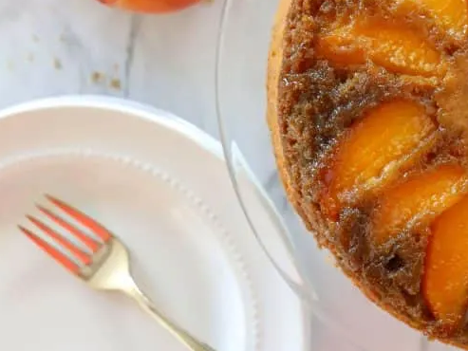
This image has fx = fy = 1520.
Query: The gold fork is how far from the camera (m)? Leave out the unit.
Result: 0.663
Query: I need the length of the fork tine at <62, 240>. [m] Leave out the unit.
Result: 0.034
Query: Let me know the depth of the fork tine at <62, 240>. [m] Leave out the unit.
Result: 0.662
